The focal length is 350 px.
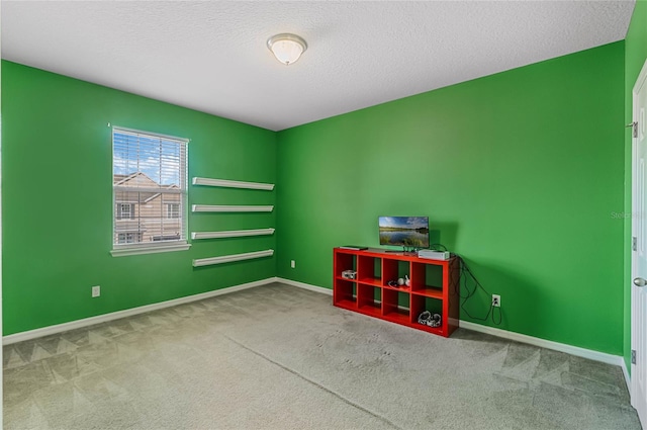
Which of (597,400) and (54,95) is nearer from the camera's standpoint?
(597,400)

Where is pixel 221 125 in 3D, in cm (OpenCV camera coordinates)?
(-141, -123, 482)

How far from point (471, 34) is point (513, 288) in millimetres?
2270

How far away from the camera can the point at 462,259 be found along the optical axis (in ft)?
11.8

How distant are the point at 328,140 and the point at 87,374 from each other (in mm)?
3690

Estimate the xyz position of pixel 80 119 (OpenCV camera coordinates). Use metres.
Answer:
(-2.49, -0.97, 3.56)

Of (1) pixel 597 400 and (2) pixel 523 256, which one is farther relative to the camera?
(2) pixel 523 256

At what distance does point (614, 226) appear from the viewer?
9.22 ft

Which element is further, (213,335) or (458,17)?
(213,335)

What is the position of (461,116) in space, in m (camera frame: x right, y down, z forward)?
(1.42, -1.01, 3.58)

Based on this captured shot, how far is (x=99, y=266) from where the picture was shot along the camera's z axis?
3723 mm

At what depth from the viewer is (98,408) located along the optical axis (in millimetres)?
2258

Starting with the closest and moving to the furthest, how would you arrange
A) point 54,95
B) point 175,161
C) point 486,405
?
point 486,405
point 54,95
point 175,161

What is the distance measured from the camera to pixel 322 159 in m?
4.96

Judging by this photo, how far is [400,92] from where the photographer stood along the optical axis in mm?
3895

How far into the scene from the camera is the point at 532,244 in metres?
3.18

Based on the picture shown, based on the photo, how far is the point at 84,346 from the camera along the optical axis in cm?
311

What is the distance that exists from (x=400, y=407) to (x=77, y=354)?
268 centimetres

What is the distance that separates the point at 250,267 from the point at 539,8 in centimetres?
440

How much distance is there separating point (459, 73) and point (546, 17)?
0.92 m

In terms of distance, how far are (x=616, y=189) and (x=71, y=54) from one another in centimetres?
470

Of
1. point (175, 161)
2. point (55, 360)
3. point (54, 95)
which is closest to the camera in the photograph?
point (55, 360)

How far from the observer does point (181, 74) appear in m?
3.39
